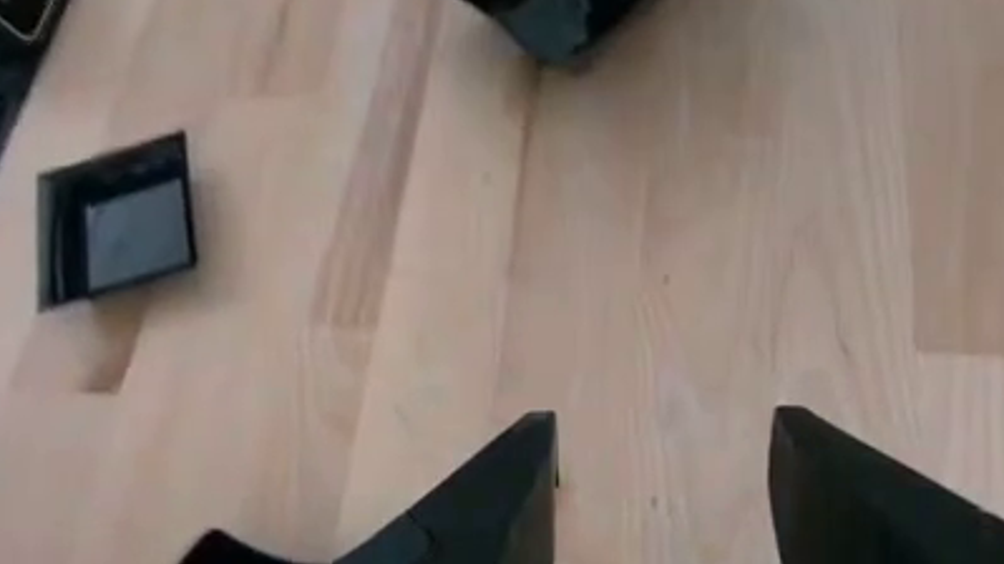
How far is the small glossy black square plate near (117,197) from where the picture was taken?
319 mm, roughly.
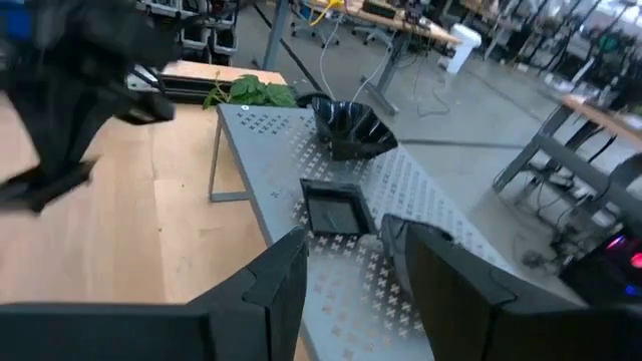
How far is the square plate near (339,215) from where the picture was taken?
293 mm, roughly.
